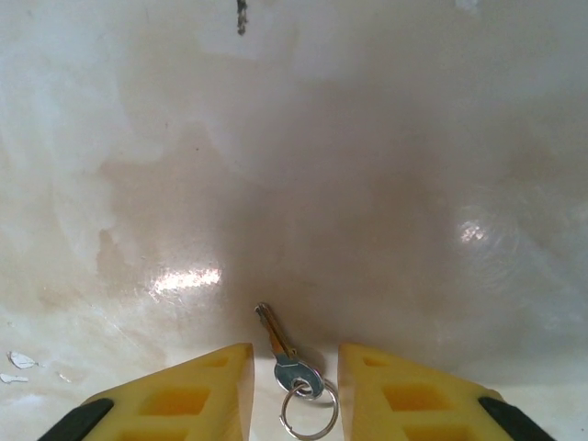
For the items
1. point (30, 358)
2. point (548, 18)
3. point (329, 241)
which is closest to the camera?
point (548, 18)

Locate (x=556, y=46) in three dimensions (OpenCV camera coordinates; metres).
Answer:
(0.045, -0.031, 0.062)

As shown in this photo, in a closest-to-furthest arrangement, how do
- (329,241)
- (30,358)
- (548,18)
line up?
(548,18), (329,241), (30,358)

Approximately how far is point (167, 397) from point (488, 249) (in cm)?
7.2

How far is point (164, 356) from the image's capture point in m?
0.10

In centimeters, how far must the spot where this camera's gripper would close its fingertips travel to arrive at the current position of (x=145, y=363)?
4.6

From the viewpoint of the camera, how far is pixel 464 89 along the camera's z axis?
6.6 cm

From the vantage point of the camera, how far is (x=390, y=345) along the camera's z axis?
0.09 meters

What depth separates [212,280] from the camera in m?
0.09

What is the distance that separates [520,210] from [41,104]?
0.10 metres

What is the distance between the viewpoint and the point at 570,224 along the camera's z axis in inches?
2.86

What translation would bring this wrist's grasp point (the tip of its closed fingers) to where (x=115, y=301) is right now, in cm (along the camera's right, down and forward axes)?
(-4.9, -1.4, 0.4)

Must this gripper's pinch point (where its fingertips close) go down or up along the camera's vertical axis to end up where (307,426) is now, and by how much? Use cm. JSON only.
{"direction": "down", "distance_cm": 2.4}

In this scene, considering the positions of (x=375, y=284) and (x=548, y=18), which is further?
(x=375, y=284)

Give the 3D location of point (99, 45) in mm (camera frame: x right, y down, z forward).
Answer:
(-40, -37, 73)

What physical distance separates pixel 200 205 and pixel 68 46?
0.04 metres

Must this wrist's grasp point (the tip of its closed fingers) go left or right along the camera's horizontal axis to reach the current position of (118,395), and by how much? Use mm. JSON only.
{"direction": "left", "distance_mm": 33}

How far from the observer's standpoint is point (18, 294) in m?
0.10

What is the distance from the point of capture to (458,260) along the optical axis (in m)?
0.08

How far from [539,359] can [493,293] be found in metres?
0.02

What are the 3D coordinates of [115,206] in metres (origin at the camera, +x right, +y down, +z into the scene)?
(-0.043, -0.004, 0.087)

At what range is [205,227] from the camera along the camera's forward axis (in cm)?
8.5

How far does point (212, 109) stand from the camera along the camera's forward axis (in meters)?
0.07

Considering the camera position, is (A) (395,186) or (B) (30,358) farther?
(B) (30,358)

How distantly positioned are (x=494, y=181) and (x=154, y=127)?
0.07 m

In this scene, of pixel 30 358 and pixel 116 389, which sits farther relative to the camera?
pixel 30 358

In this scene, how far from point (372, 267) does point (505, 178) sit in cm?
3.3
